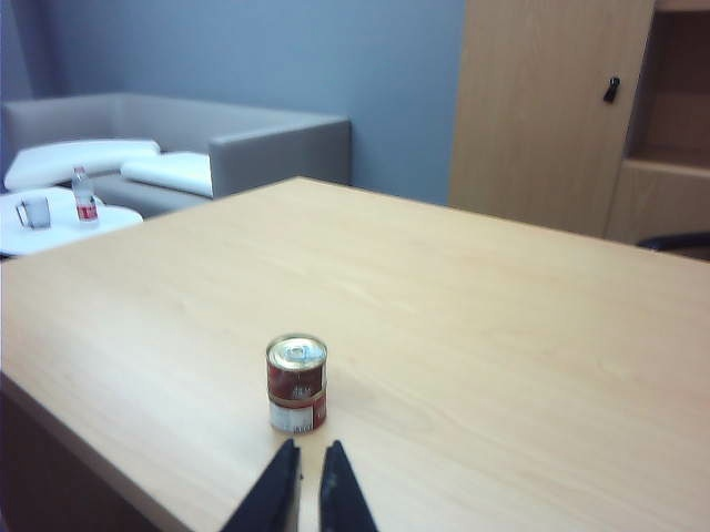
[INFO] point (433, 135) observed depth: 2.10 m.
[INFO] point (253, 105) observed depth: 2.58 m.
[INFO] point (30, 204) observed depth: 1.51 m.
